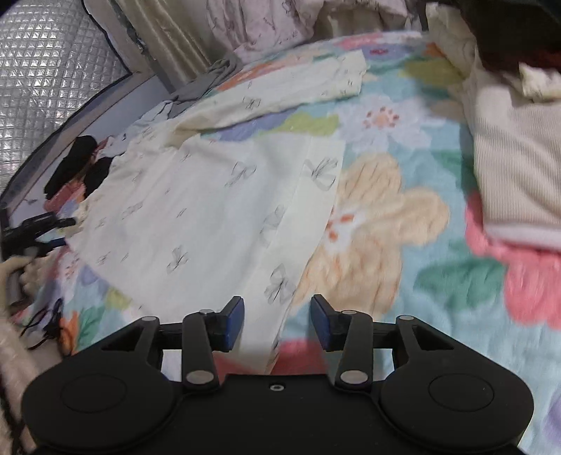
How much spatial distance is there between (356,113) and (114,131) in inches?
53.72

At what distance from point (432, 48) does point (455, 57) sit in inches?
7.67

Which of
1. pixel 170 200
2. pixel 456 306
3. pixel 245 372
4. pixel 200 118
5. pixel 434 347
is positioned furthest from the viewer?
pixel 200 118

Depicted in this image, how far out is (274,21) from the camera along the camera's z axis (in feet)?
2.172

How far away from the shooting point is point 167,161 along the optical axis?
0.397 metres

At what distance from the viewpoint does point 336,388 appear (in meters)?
0.054

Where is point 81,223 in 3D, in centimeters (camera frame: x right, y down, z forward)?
(-42.0, -4.1, 45.2)

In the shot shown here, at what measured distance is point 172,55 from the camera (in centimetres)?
105.1

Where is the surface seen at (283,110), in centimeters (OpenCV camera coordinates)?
(1.3, -19.9, 35.8)

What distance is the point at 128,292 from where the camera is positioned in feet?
0.833

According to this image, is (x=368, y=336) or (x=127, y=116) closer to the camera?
(x=368, y=336)

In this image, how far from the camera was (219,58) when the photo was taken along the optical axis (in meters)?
1.310

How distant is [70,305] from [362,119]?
498mm

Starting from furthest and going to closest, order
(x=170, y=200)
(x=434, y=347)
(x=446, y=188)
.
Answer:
(x=170, y=200) > (x=446, y=188) > (x=434, y=347)

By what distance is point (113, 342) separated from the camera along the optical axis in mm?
71

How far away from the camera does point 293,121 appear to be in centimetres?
32.2

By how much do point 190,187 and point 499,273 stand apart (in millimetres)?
327

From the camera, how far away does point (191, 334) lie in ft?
0.258

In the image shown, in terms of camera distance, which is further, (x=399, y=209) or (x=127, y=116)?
(x=127, y=116)

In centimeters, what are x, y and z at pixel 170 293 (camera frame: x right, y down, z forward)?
(-9.6, 4.7, 22.3)

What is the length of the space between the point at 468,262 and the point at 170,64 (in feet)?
5.006

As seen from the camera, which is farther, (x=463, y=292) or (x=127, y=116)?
(x=127, y=116)

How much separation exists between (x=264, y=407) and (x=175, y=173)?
36.8 cm
